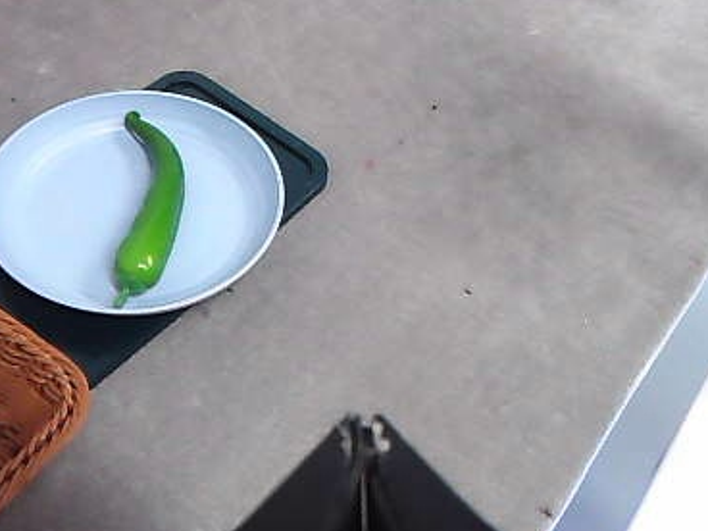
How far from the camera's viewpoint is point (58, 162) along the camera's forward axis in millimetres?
638

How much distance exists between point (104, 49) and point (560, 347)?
1.427 ft

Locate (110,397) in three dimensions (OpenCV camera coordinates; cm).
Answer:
(-14.8, 8.0, 53.3)

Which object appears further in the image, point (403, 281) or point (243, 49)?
point (243, 49)

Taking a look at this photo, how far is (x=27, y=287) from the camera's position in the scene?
0.548 metres

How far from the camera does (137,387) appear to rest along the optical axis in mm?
538

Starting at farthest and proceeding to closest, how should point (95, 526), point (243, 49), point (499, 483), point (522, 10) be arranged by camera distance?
point (522, 10) → point (243, 49) → point (499, 483) → point (95, 526)

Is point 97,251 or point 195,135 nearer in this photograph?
point 97,251

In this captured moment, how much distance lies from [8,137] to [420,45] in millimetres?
349

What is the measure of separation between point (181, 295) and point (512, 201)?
265 millimetres

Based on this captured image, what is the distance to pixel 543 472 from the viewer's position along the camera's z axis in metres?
0.535

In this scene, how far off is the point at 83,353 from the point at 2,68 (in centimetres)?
27.9

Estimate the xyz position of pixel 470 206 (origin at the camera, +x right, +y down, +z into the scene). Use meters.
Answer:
(0.088, -0.045, 0.662)

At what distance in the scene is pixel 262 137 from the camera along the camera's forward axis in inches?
26.58

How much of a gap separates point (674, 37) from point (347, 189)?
379mm

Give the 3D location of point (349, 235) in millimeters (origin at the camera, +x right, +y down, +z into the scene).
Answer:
(-3, -22, 631)

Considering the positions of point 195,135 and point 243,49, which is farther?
point 243,49

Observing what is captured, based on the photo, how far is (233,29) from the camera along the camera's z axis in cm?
75.3

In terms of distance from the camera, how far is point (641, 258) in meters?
0.651

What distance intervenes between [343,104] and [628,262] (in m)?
0.257

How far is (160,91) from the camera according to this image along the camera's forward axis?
2.277ft

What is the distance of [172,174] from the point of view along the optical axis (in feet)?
2.044

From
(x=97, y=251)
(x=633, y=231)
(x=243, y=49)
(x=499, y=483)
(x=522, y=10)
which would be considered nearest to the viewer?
(x=499, y=483)
